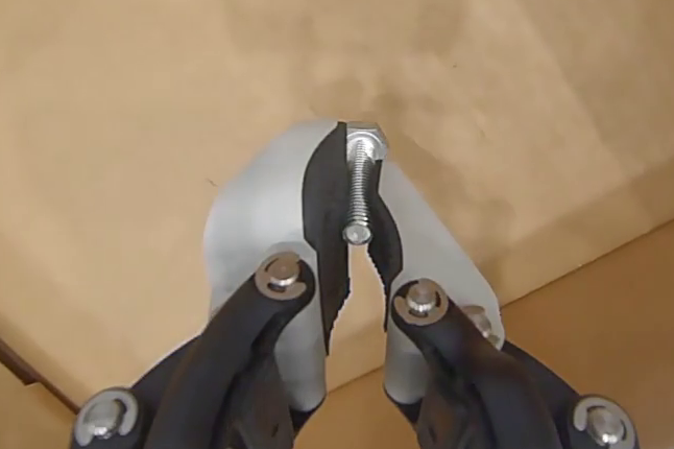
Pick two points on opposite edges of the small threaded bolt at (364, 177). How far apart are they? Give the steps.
True size ≈ 3.2 cm
Endpoints: (362, 245), (367, 126)
Size in the image = √((367 − 362)² + (245 − 126)²) = 119 px
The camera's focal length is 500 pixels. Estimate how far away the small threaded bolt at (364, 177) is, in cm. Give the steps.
Distance from the camera = focal length × true size / size in the image = 500 × 3.2 / 119 = 13.4 cm
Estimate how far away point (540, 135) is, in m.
0.147
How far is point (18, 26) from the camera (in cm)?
15.5
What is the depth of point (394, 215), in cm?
11.4
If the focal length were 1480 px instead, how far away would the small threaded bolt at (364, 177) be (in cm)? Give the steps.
Distance from the camera = focal length × true size / size in the image = 1480 × 3.2 / 119 = 39.8 cm
